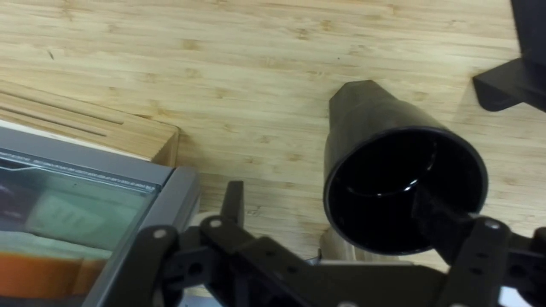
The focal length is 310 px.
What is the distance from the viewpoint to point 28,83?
290 millimetres

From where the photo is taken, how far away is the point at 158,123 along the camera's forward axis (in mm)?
293

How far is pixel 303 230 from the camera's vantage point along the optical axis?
13.74 inches

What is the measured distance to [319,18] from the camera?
0.791ft

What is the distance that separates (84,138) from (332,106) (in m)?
0.194

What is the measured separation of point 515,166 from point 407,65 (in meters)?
0.144

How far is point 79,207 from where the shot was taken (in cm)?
26.6

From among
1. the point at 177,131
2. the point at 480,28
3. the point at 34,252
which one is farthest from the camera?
the point at 177,131

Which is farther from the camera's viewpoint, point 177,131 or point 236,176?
point 236,176

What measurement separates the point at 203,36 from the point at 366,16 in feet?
0.424

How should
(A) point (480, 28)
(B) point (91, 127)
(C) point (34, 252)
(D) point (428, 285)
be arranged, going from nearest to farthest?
(D) point (428, 285) < (C) point (34, 252) < (A) point (480, 28) < (B) point (91, 127)

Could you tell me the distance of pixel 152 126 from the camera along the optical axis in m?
0.284

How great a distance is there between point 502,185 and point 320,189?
0.171 metres

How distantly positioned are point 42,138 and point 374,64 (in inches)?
10.10

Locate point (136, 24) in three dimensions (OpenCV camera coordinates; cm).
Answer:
(-11.1, -10.7, 25.5)

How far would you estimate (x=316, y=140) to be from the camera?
293mm

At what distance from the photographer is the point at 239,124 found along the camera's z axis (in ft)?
0.957

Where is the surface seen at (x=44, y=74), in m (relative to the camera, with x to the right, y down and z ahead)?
(-0.207, -0.073, 0.284)

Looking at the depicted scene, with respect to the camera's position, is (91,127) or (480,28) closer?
(480,28)

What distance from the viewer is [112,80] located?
11.08 inches

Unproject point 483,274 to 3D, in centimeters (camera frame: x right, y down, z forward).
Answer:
(5.6, 3.2, 8.3)

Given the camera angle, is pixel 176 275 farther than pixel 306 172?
No

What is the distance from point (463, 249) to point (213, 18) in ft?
0.757
